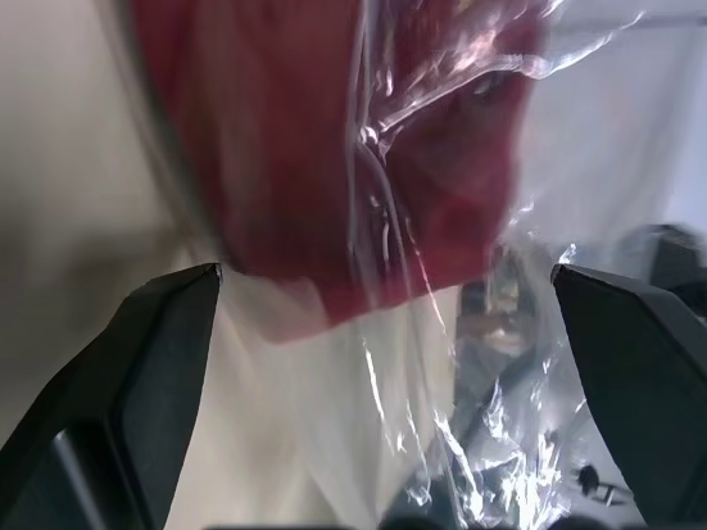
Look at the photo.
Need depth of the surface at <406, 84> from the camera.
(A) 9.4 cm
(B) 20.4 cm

(A) 9.4 cm

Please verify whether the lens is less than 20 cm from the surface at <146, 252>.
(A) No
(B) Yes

(B) Yes

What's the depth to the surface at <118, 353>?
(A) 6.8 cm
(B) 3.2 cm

(A) 6.8 cm

